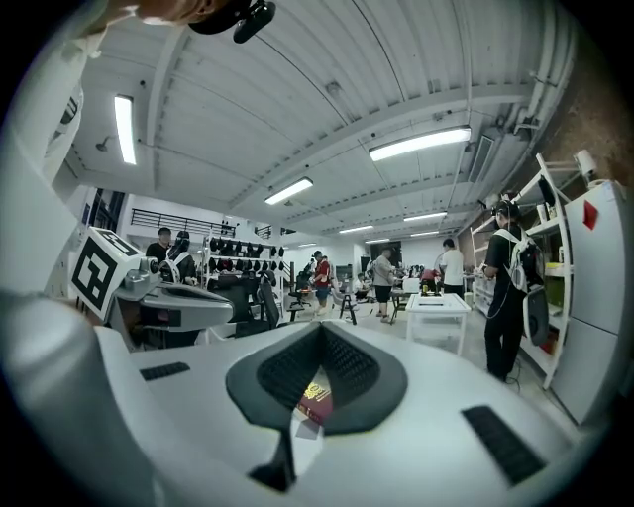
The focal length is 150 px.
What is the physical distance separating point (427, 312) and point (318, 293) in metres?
2.659

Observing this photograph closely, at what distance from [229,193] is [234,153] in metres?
1.440

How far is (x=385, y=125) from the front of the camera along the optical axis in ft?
4.185

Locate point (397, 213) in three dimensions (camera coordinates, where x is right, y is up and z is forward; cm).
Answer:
(250.6, 120.1, 455.7)

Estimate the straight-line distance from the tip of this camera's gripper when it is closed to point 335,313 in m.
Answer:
3.898

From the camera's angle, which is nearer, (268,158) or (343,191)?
(268,158)

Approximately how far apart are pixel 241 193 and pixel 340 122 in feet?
8.779

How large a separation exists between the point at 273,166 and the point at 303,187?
2.141 feet

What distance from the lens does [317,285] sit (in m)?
3.481

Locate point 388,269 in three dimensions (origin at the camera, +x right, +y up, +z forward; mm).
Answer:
(1422, -431, 3002)

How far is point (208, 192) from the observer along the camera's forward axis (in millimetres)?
2838

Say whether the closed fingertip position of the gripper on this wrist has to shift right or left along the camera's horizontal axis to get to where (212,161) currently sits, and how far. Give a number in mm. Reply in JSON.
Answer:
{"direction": "left", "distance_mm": 1799}

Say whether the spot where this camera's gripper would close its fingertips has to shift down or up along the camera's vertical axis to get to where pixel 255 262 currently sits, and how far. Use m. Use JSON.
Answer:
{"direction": "down", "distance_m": 0.277}

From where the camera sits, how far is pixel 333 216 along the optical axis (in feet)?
14.820

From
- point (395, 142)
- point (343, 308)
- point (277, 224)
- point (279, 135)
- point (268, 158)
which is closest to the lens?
point (395, 142)

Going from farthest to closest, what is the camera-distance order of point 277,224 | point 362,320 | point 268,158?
point 277,224 > point 362,320 > point 268,158

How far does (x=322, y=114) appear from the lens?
4.499 feet

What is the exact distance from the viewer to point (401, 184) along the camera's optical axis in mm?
2854

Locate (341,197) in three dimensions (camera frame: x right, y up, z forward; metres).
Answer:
(0.479, 1.296, 3.571)

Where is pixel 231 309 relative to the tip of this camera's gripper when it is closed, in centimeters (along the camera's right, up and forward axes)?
(-9.9, -1.7, 4.6)

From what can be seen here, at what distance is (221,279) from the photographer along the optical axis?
74.07 inches

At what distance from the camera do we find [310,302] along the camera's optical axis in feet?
15.534

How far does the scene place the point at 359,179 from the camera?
2783 mm

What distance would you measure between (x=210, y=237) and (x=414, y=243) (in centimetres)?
610.1

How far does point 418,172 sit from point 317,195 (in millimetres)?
2240

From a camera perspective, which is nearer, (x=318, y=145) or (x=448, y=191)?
(x=318, y=145)

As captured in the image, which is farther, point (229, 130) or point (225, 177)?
point (225, 177)
